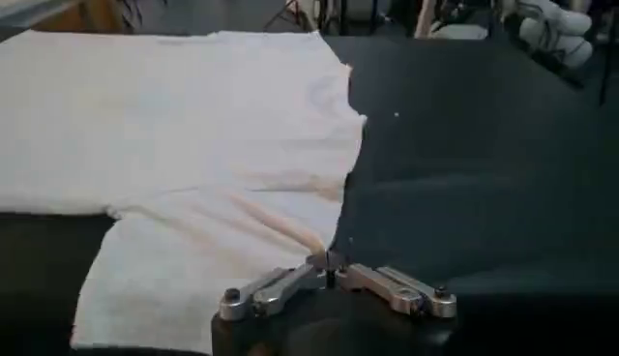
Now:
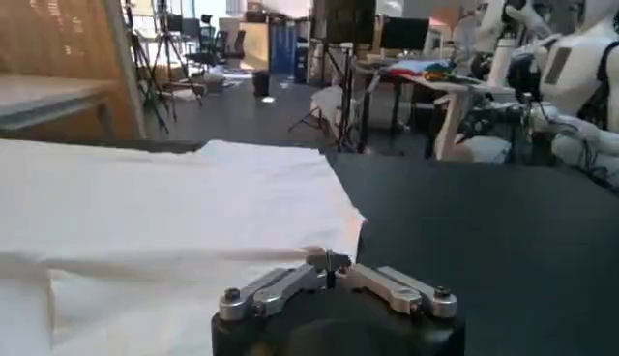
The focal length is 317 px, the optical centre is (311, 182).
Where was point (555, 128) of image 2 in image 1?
[522, 10]
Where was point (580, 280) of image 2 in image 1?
[477, 103]
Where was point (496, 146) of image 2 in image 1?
[472, 34]
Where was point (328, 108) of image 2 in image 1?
[305, 1]
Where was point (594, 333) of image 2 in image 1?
[472, 124]
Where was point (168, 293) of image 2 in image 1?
[230, 118]
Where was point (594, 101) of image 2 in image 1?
out of view
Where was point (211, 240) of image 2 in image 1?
[245, 93]
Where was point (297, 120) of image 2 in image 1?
[273, 14]
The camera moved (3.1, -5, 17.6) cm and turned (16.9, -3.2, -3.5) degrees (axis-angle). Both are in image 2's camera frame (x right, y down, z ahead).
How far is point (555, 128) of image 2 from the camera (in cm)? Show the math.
Same point in image 1: (522, 10)
Lens distortion: small
Without the rotation = (522, 10) rotated by (-16.9, 3.2, 3.5) degrees = (532, 125)
Disparity in x = 532 − 555 = -23 px
Pixels from centre = 532 − 311 = 221 px
Depth = (focal length × move right − pixels from centre × move ahead) / disparity = (317 × 3.1 − 221 × 17.6) / (-23) = (982.7 − 3889.6) / (-23) = -2906.9 / (-23) = 126.4 cm
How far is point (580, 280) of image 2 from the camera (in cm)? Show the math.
Same point in image 1: (477, 103)
Lens distortion: small
Without the rotation = (477, 103) rotated by (-16.9, 3.2, 3.5) degrees = (498, 208)
Disparity in x = 498 − 580 = -82 px
Pixels from centre = 498 − 311 = 187 px
Depth = (focal length × move right − pixels from centre × move ahead) / disparity = (317 × 3.1 − 187 × 17.6) / (-82) = (982.7 − 3291.2) / (-82) = -2308.5 / (-82) = 28.2 cm
